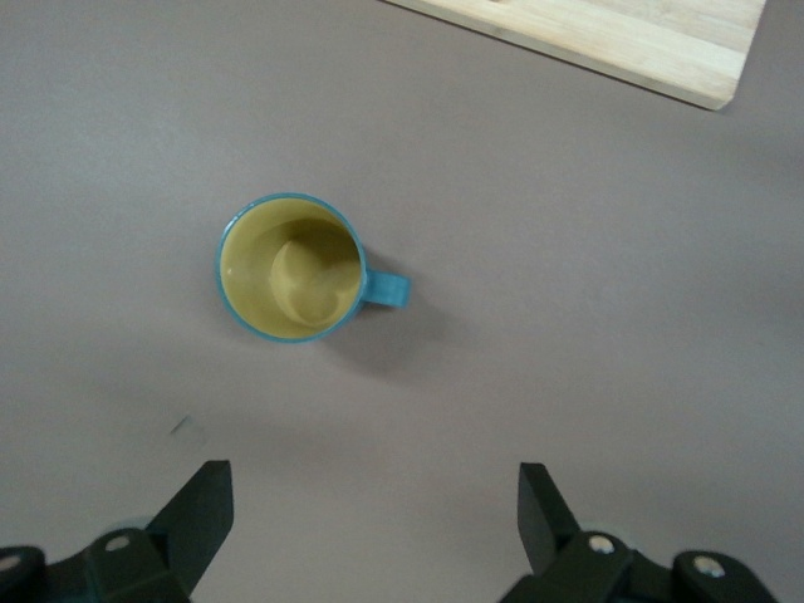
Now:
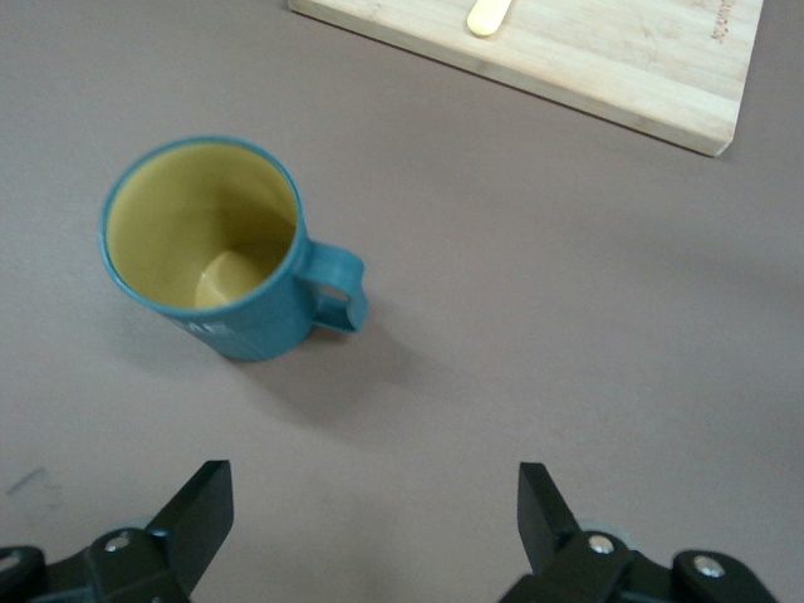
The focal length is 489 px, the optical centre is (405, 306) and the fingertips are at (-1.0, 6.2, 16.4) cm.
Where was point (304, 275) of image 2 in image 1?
[368, 299]
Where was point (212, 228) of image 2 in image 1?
[280, 232]
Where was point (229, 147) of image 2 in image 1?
[293, 199]
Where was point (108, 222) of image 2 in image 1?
[220, 264]
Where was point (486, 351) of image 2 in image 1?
[507, 308]
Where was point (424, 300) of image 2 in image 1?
[454, 270]
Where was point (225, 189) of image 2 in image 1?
[290, 214]
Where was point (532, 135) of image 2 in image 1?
[545, 100]
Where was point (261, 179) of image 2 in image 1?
[318, 210]
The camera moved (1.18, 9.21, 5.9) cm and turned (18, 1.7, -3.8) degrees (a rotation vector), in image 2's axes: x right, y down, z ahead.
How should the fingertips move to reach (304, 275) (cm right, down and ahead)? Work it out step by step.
Match in image 1: (368, 299)
Lens distortion: small
Corrected for the turn = (368, 299) rotated by (-18, -1.7, 3.8) degrees = (347, 454)
Shift in y = 454 − 275 = 179 px
Pixels from centre = 454 − 306 = 148 px
Depth = (focal length × move down − pixels from centre × move ahead) ÷ shift = (489 × 9.21 − 148 × 5.9) ÷ 179 = (4503.69 − 873.2) ÷ 179 = 3630.49 ÷ 179 = 20.3 cm
Right of the camera = (x − centre x) × depth ÷ focal length = (304 − 405) × 20.3 ÷ 489 = -4.2 cm
Down from the camera = (y − centre y) × depth ÷ focal length = (275 − 306) × 20.3 ÷ 489 = -1.3 cm
Offset = (right, down, depth) − fingertips = (-4.2, -1.3, 20.3) − (-1.0, 6.2, 16.4) = (-3.2, -7.5, 3.9) cm
Would closing now pinch that exact spot? no
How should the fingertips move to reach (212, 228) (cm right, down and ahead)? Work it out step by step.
Match in image 1: (280, 232)
Lens distortion: small
Corrected for the turn = (280, 232) rotated by (-18, -1.7, 3.8) degrees = (264, 378)
Shift in y = 378 − 228 = 150 px
Pixels from centre = 378 − 306 = 72 px
Depth = (focal length × move down − pixels from centre × move ahead) ÷ shift = (489 × 9.21 − 72 × 5.9) ÷ 150 = (4503.69 − 424.8) ÷ 150 = 4078.89 ÷ 150 = 27.2 cm
Right of the camera = (x − centre x) × depth ÷ focal length = (212 − 405) × 27.2 ÷ 489 = -10.7 cm
Down from the camera = (y − centre y) × depth ÷ focal length = (228 − 306) × 27.2 ÷ 489 = -4.3 cm
Offset = (right, down, depth) − fingertips = (-10.7, -4.3, 27.2) − (-1.0, 6.2, 16.4) = (-9.7, -10.5, 10.8) cm
Would closing now pinch that exact spot? no
